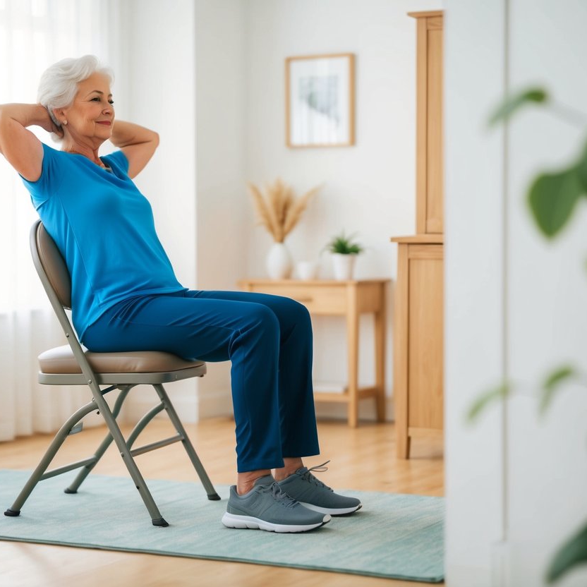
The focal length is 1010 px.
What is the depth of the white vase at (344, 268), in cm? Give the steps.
Opposite edges: (344, 254), (344, 280)
Real span ≈ 12.2 cm
Span in the image = 280 - 254 = 26 px
Distance = focal length · real span / span in the image = 1010 · 12.2 / 26 = 473.9 cm
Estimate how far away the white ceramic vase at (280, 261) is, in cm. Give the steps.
Opposite edges: (278, 242), (278, 279)
Real span ≈ 17.5 cm
Span in the image = 279 - 242 = 37 px
Distance = focal length · real span / span in the image = 1010 · 17.5 / 37 = 477.7 cm
